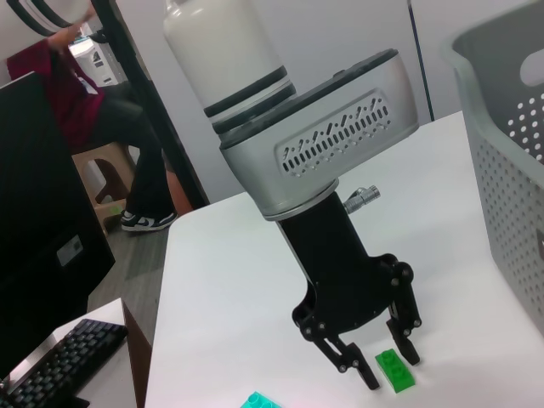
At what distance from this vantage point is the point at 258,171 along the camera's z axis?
0.901ft

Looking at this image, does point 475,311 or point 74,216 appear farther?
point 74,216

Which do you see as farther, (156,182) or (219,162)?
(156,182)

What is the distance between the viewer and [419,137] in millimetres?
685

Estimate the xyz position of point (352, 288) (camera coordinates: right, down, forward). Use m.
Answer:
(0.047, 0.051, 0.322)

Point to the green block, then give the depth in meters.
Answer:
(397,371), 0.369 meters

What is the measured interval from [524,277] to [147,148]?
6.394 feet

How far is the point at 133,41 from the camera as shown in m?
0.709

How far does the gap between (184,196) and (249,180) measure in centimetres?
99.2

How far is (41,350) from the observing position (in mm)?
904

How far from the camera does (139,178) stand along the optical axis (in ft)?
7.322

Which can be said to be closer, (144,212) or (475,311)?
(475,311)

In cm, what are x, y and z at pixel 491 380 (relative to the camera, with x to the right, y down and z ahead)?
(14.5, 11.7, 35.1)

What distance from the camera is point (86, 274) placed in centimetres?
85.3

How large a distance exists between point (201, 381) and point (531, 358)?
0.257 meters

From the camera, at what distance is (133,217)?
2.314 meters

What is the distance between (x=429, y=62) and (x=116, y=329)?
65.5 cm

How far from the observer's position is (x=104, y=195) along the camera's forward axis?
8.730ft
